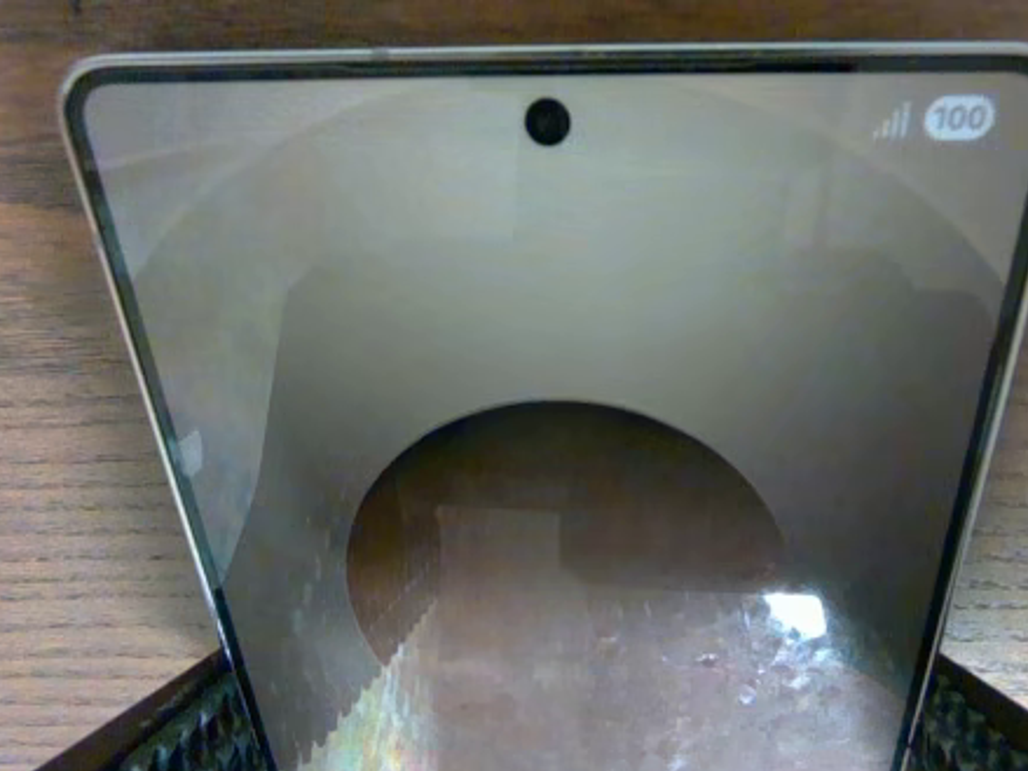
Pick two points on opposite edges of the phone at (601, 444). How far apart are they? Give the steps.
Real size ~ 7.8 cm
Edge pixels: (161, 450), (990, 440)
Apparent size = sqrt((990 - 161)**2 + (450 - 440)**2) = 829 px
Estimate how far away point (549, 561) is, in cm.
7.8
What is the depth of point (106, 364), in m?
0.076
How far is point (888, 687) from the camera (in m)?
0.085
